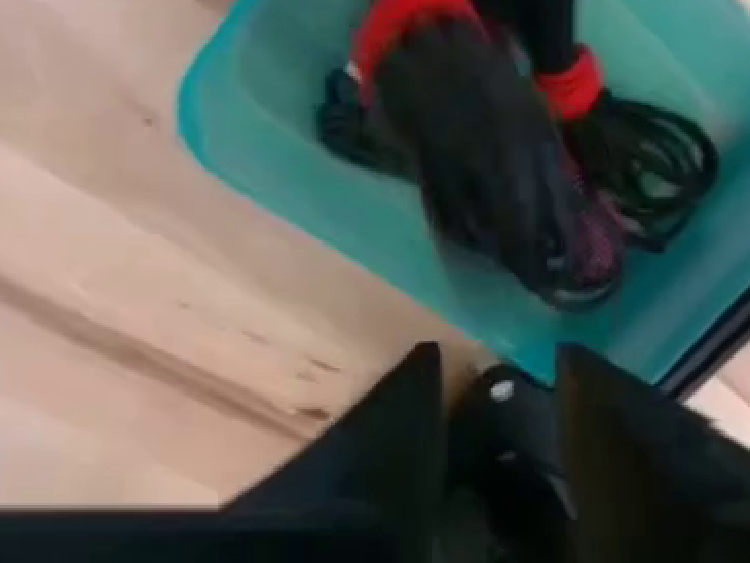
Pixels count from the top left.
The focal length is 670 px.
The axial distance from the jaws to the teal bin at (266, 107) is 0.139 metres.
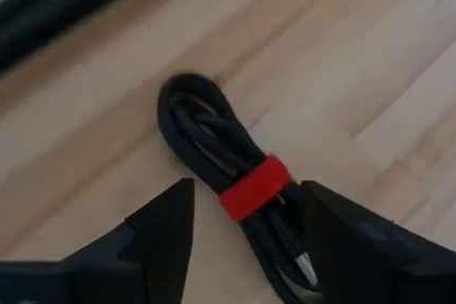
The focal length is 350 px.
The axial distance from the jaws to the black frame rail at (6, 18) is 0.060 metres.
